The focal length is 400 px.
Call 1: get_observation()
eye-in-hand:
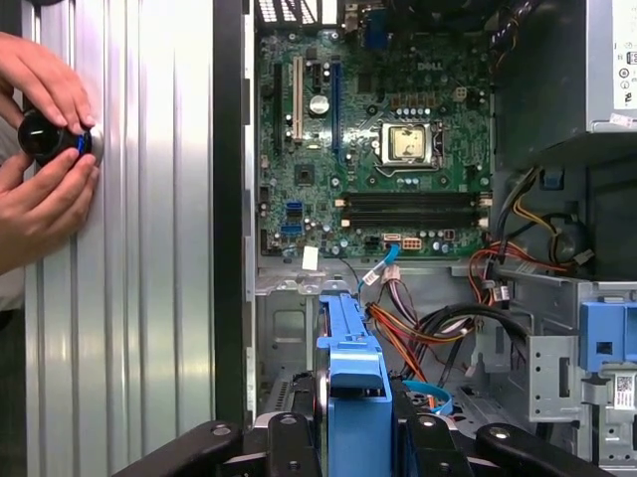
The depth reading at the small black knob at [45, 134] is 398 mm.
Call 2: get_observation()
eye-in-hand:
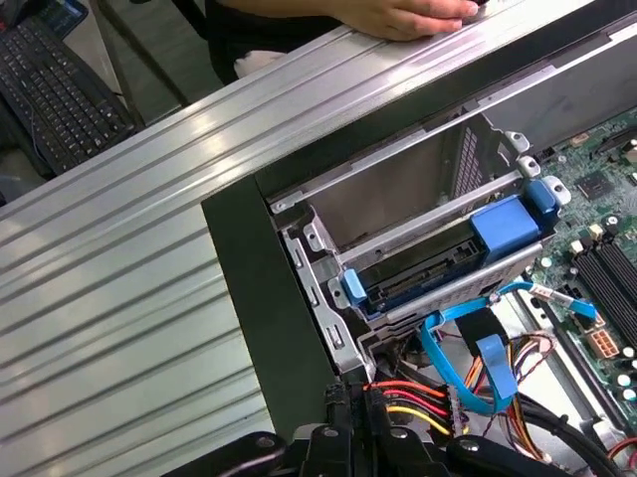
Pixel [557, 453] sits 282 mm from the camera.
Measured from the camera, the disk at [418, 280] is 208 mm away.
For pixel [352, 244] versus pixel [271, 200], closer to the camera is pixel [271, 200].
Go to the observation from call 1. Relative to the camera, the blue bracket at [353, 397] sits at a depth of 132 mm.
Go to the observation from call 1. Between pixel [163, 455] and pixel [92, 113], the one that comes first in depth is pixel [163, 455].
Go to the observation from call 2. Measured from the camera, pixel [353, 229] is 333 mm away.
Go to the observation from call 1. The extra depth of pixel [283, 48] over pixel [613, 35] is 148 mm.
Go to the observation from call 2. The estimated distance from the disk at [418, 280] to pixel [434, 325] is 66 mm.
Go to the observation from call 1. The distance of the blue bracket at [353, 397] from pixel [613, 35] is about 311 mm.
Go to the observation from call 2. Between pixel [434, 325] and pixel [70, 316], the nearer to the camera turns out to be pixel [434, 325].
